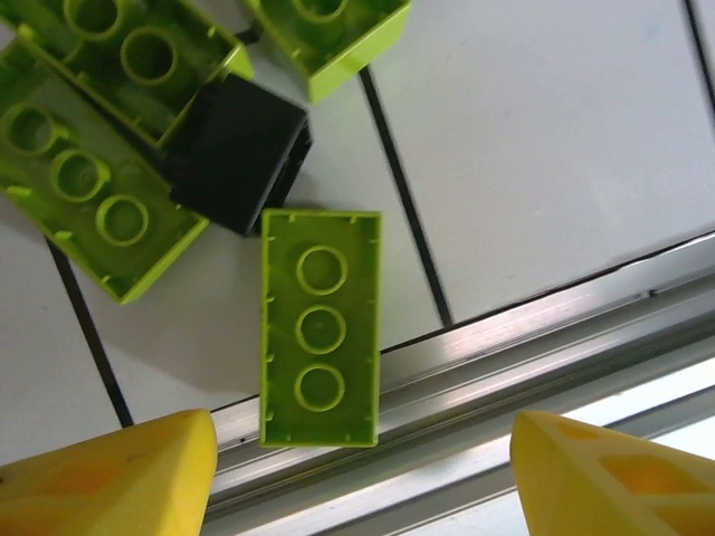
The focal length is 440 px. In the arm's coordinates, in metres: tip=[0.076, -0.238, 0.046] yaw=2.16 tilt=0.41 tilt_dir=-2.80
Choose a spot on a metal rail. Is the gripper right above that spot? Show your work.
Metal rail: pixel (536, 346)
Spot straight below the gripper: (351, 392)
Offset right in the picture ≈ 0.058 m
Offset up in the picture ≈ 0.008 m
Picture right, in the arm's axes = (cos(yaw), sin(yaw)) = (cos(2.16), sin(2.16)) = (-0.556, 0.831)
Picture up, in the arm's axes = (-sin(yaw), cos(yaw)) = (-0.831, -0.556)
Move = offset right × picture right + offset up × picture up = 0.058 × (-0.556, 0.831) + 0.008 × (-0.831, -0.556) = (-0.039, 0.044) m
Goal = tip + move = (0.076, -0.238) + (-0.039, 0.044) = (0.037, -0.194) m
Length of the move = √((-0.039)² + 0.044²) = 0.059 m
Lined up (within 0.02 m)? 0.059 ≥ 0.02, so no
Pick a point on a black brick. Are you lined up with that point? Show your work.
Black brick: pixel (240, 151)
Spot straight below the gripper: (351, 392)
Offset right in the picture ≈ -0.026 m
Offset up in the picture ≈ 0.060 m
Picture right, in the arm's axes = (cos(yaw), sin(yaw)) = (cos(2.16), sin(2.16)) = (-0.556, 0.831)
Picture up, in the arm's axes = (-sin(yaw), cos(yaw)) = (-0.831, -0.556)
Move = offset right × picture right + offset up × picture up = -0.026 × (-0.556, 0.831) + 0.060 × (-0.831, -0.556) = (-0.035, -0.055) m
Goal = tip + move = (0.076, -0.238) + (-0.035, -0.055) = (0.041, -0.293) m
Length of the move = √((-0.035)² + (-0.055)²) = 0.065 m
Lined up (within 0.02 m)? 0.065 ≥ 0.02, so no
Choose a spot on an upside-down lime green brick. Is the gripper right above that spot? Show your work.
Upside-down lime green brick: pixel (321, 329)
Spot straight below the gripper: (351, 392)
Offset right in the picture ≈ -0.008 m
Offset up in the picture ≈ 0.017 m
Picture right, in the arm's axes = (cos(yaw), sin(yaw)) = (cos(2.16), sin(2.16)) = (-0.556, 0.831)
Picture up, in the arm's axes = (-sin(yaw), cos(yaw)) = (-0.831, -0.556)
Move = offset right × picture right + offset up × picture up = -0.008 × (-0.556, 0.831) + 0.017 × (-0.831, -0.556) = (-0.010, -0.016) m
Goal = tip + move = (0.076, -0.238) + (-0.010, -0.016) = (0.066, -0.254) m
Length of the move = √((-0.010)² + (-0.016)²) = 0.019 m
Lined up (within 0.02 m)? 0.019 < 0.02, so yes
